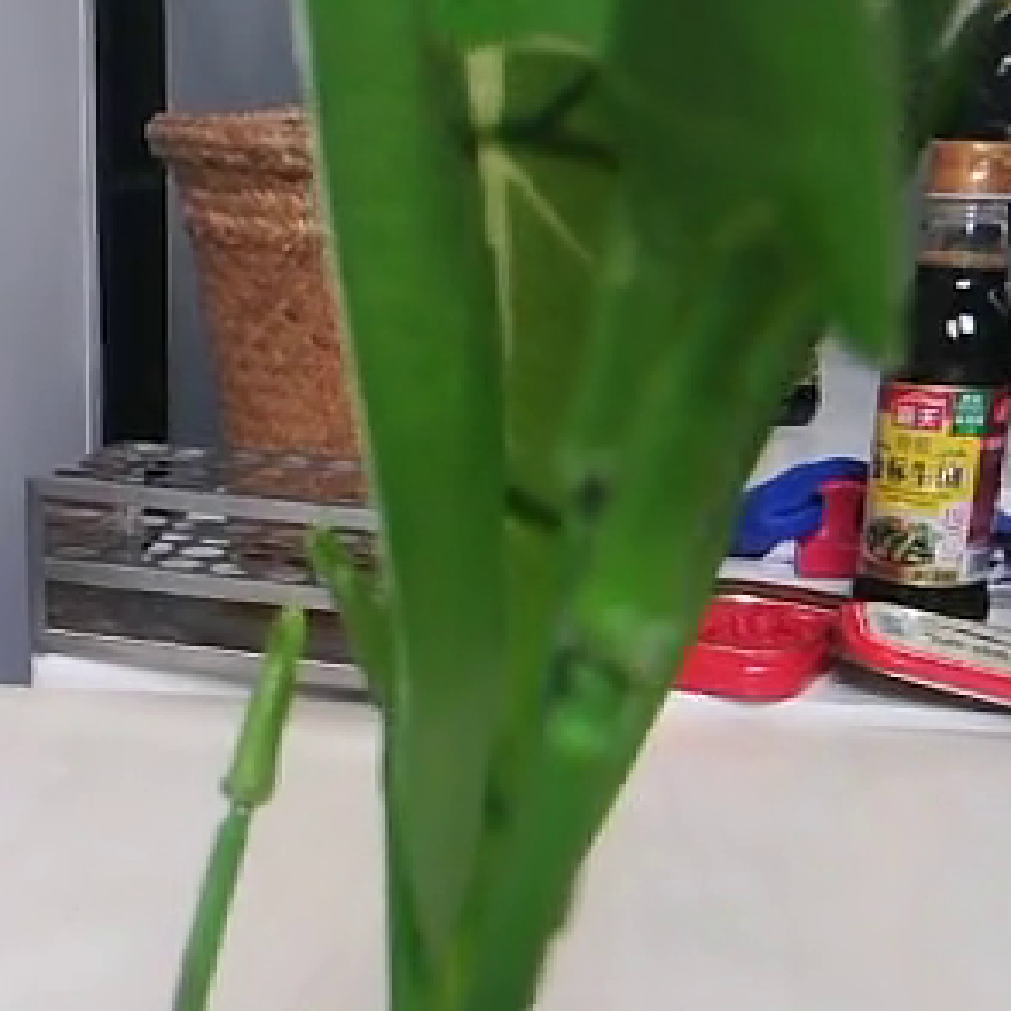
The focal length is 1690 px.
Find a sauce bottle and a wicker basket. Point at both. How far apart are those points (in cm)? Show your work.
Sauce bottle: pixel (943, 404), depth ≈ 81.4 cm
Wicker basket: pixel (242, 166), depth ≈ 87.3 cm
Gap in the image plane ≈ 36.4 cm
Depth gap = 87.3 − 81.4 = 5.9 cm
Total distance = √(gap in the image plane² + depth gap²) = √(36.4² + 5.9²) = 36.9 cm
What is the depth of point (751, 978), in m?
0.53
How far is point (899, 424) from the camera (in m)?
0.83
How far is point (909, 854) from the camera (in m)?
0.62
